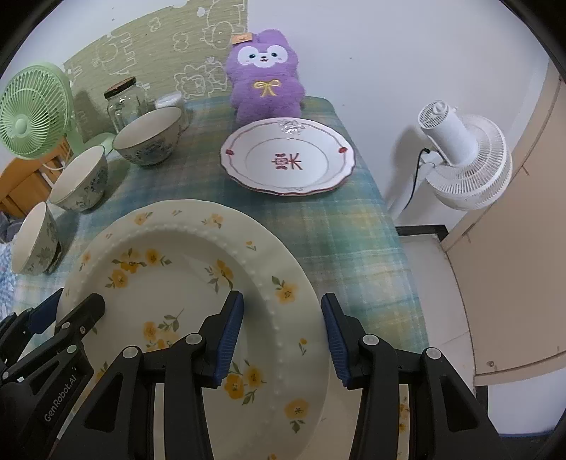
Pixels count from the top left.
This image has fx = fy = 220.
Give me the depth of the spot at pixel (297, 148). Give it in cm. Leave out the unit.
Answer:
30.2
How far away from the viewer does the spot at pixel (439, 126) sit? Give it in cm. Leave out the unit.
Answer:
31.5
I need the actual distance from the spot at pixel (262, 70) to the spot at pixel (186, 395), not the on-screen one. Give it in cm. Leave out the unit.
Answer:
40.9
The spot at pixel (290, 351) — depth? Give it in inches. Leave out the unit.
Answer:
3.8
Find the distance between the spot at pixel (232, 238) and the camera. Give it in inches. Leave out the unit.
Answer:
5.0
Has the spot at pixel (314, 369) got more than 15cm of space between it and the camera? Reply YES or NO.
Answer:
NO
